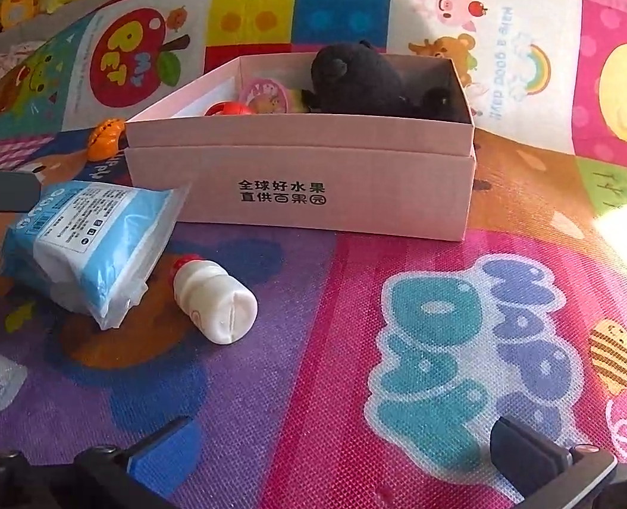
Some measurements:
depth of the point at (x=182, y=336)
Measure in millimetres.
Approximately 191mm.

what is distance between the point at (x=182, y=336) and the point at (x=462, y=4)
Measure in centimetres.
approx 40.6cm

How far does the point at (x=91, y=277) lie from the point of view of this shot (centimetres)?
Looks like 17.3cm.

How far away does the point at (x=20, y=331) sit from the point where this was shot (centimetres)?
Approximately 19.9cm.

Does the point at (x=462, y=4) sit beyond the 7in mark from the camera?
yep

